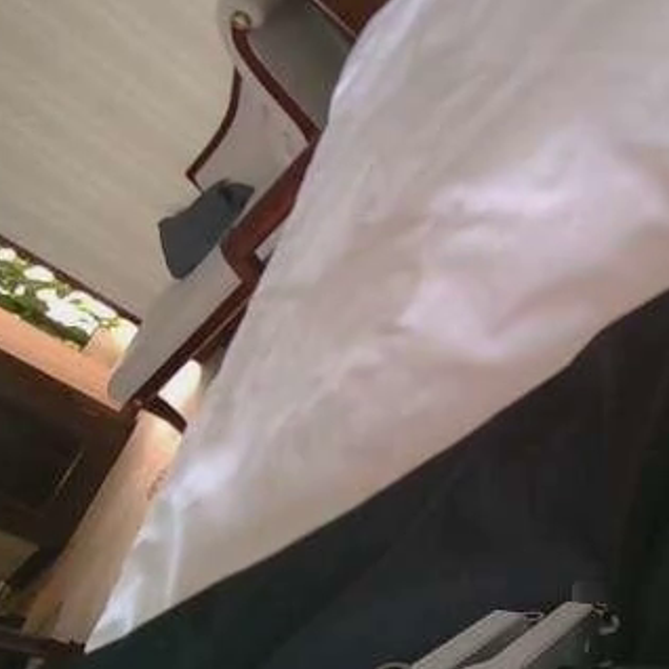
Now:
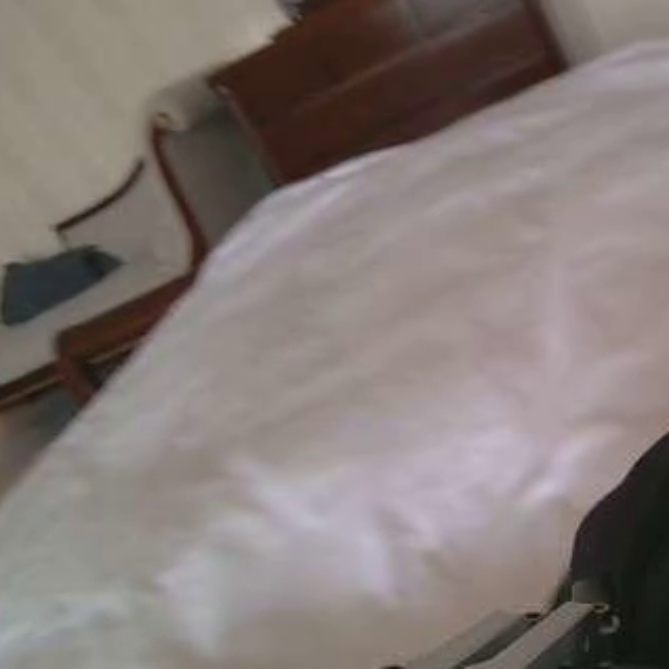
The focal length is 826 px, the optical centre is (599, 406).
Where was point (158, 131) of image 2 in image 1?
[241, 33]
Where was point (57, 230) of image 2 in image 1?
[189, 176]
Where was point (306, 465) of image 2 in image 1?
[515, 158]
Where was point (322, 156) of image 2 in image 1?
hidden
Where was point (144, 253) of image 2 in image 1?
[270, 166]
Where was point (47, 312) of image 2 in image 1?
[207, 255]
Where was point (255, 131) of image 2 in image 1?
[327, 3]
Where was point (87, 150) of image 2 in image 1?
[185, 86]
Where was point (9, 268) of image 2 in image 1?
[161, 225]
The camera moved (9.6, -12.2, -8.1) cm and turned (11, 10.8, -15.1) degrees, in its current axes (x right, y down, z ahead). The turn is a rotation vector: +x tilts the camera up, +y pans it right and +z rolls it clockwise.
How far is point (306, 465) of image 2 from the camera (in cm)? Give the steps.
In image 1: (515, 158)
Lens distortion: small
Corrected for the turn = (515, 158) rotated by (-11, -10.8, 15.1) degrees = (408, 284)
Parallax in y = 284 - 465 = -181 px
Pixels from centre = 284 - 406 = -122 px
Depth = (focal length * move down - pixels from centre * move ahead) / parallax = (826 * (-12.2) - (-122) * (-8.1)) / (-181) = (-10077.2 - 988.2) / (-181) = -11065.4 / (-181) = 61.1 cm
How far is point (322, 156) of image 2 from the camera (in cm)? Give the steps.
In image 1: hidden, so can't triangulate
Depth by eye: about 295.0 cm
